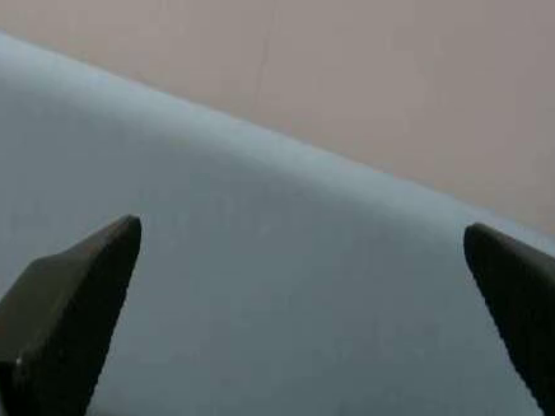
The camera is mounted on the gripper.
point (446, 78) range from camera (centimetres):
69.9
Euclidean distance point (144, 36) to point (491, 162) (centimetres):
60.7
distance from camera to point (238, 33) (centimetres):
66.9
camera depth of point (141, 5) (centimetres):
64.7
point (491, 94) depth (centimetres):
70.7
